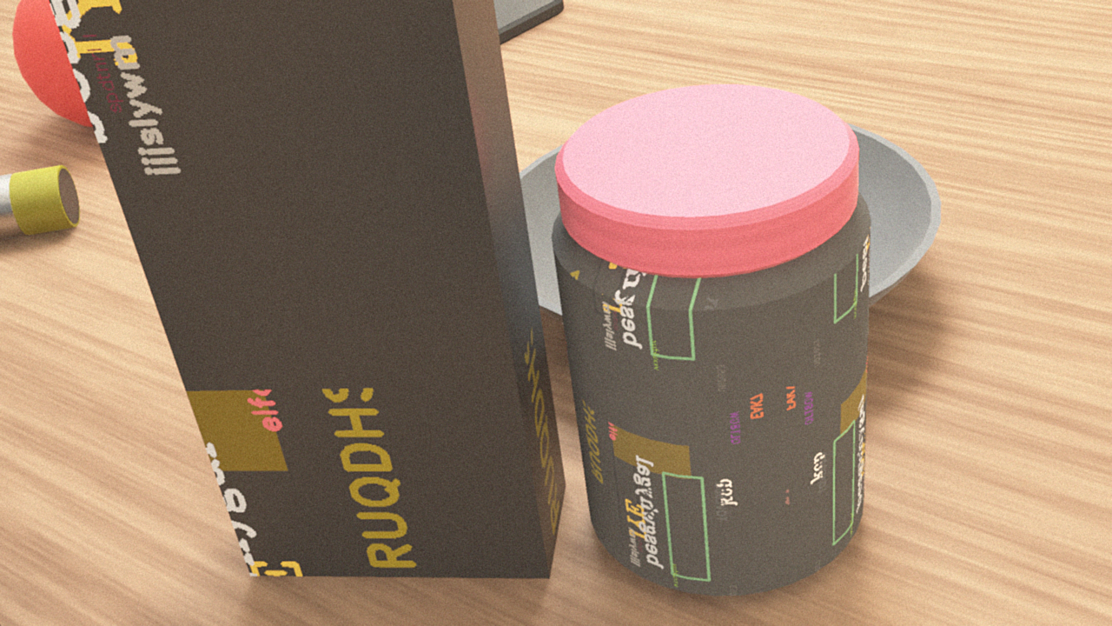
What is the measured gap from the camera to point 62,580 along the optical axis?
0.359 metres

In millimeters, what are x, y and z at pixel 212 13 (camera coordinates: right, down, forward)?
(-69, -60, 256)

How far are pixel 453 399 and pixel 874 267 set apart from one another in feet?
0.574

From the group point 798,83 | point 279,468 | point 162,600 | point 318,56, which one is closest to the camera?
point 318,56

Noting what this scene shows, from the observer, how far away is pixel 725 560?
31.1 centimetres

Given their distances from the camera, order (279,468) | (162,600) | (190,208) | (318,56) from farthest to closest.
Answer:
(162,600)
(279,468)
(190,208)
(318,56)

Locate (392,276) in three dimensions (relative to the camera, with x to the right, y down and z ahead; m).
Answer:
(-0.037, -0.008, 0.287)

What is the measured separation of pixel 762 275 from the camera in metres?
0.271

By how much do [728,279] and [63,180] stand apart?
354mm

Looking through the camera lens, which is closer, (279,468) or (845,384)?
(845,384)

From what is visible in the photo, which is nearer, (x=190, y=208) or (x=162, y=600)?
(x=190, y=208)

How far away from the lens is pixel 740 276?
0.887 feet

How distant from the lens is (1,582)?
14.22 inches

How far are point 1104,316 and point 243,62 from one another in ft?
0.920

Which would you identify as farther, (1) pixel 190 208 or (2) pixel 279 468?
(2) pixel 279 468

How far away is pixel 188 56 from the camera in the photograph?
0.262m

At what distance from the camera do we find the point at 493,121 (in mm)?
282

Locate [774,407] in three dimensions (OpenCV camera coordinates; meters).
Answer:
(0.049, 0.021, 0.286)

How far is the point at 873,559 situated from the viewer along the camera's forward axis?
1.082 ft

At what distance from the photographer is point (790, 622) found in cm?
31.6

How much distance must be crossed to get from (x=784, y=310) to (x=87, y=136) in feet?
1.456

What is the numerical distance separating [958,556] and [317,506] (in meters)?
0.165

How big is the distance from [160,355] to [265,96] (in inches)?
8.16
